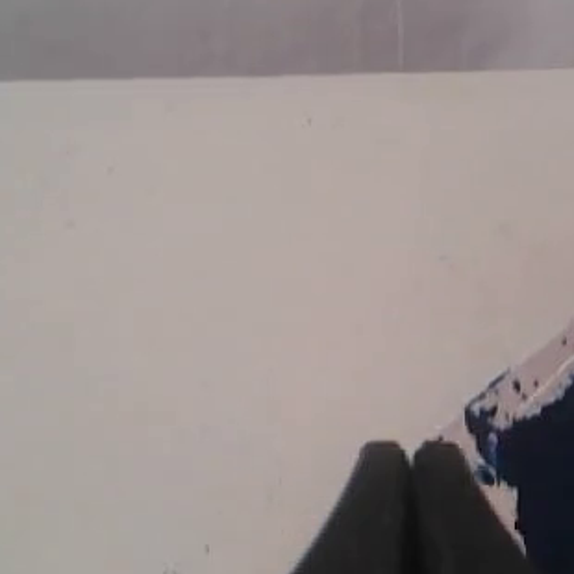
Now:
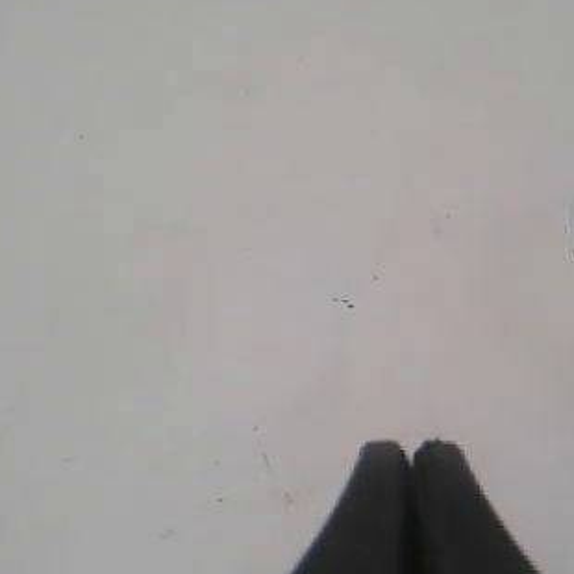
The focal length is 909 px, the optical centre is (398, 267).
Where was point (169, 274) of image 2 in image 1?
[0, 547]
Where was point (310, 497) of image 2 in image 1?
out of view
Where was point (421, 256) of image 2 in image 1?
[254, 524]
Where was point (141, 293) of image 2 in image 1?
out of view
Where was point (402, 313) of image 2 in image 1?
out of view
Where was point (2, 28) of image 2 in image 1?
out of view
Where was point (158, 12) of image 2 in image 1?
[8, 242]
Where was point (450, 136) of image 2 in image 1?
[288, 390]
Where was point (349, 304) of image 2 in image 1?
out of view
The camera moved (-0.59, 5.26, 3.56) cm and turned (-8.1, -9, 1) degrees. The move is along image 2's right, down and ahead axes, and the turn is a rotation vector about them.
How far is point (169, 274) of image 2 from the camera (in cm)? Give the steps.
Match in image 1: (0, 547)
Lens distortion: small
Corrected for the turn = (0, 547) rotated by (8.1, 9, -1) degrees = (174, 405)
Shift in y = 405 - 274 = 131 px
Pixels from centre = 405 - 267 = 138 px
Depth = (focal length * move down - pixels from centre * move ahead) / shift = (909 * 5.26 - 138 * 3.56) / 131 = (4781.34 - 491.28) / 131 = 4290.06 / 131 = 32.7 cm
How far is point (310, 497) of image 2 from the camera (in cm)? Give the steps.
Match in image 1: out of view, so can't triangulate
Depth by eye: about 26.5 cm
